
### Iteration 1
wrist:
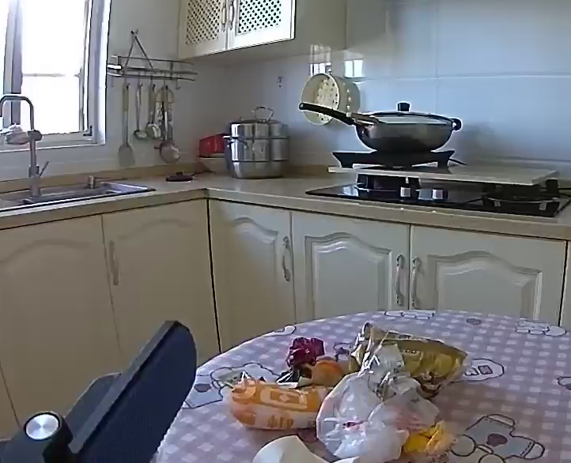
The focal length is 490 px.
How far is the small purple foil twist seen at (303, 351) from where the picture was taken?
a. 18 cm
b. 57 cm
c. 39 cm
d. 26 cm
b.

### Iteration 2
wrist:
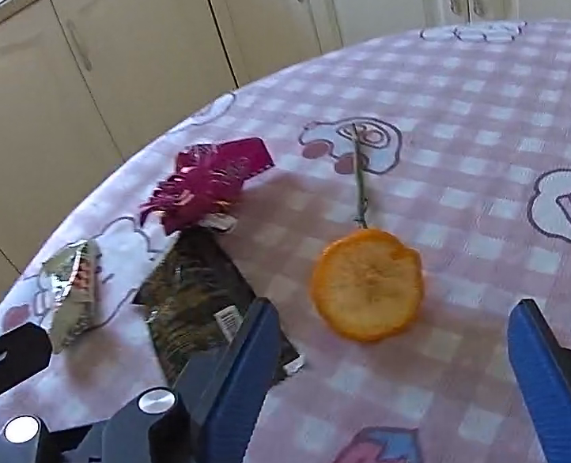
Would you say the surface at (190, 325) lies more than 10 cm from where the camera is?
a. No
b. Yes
b.
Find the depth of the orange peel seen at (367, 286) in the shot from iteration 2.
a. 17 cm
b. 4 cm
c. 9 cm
a.
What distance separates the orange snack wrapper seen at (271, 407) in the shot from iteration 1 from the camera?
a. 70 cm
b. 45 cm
b.
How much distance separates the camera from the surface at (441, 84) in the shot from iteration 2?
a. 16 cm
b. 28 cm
b.
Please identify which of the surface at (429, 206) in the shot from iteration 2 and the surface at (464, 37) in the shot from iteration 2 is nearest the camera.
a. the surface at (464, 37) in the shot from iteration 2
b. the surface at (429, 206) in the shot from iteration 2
b.
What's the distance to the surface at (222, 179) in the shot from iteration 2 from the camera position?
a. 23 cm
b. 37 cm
a.
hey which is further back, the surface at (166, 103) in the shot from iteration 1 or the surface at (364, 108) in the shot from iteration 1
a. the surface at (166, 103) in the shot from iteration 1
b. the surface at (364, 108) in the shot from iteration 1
a.
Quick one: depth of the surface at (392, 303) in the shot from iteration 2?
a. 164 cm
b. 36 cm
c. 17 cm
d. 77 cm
c.
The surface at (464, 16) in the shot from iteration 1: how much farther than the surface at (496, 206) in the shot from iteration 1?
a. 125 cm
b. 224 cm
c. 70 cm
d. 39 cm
d.
